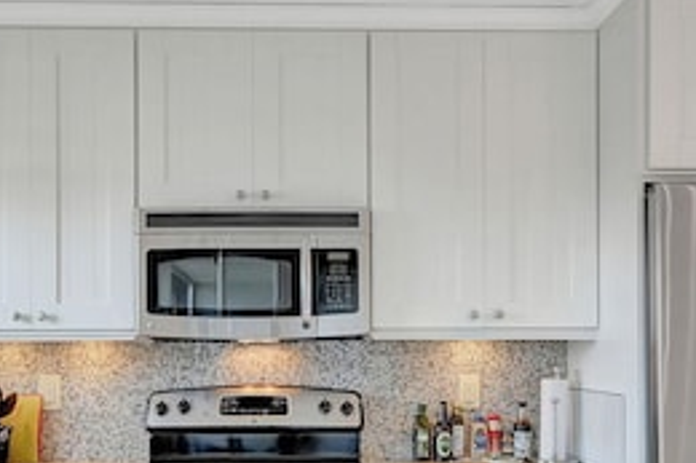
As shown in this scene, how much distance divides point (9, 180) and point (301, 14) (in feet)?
3.61

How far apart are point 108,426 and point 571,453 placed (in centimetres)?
165

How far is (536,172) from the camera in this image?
122 inches

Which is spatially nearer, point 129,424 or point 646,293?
point 646,293

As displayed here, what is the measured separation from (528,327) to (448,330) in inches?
10.6

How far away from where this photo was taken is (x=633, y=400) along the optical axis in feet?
8.91

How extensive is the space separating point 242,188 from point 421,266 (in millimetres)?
646

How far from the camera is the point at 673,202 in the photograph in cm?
265

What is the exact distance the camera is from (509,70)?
10.2 feet

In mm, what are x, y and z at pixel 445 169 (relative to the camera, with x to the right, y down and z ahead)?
(319, -197, 3069)

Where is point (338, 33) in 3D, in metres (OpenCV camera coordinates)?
(-0.04, -0.65, 3.07)

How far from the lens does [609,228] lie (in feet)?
9.80

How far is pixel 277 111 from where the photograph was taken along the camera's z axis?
3038 millimetres

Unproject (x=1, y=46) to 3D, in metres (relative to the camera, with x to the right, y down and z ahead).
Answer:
(-1.14, -0.60, 2.99)

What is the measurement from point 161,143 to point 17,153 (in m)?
0.48

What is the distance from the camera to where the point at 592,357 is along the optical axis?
3.11 m

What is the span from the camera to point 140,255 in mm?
2937

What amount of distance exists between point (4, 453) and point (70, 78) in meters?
1.30

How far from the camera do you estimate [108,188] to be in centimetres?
298
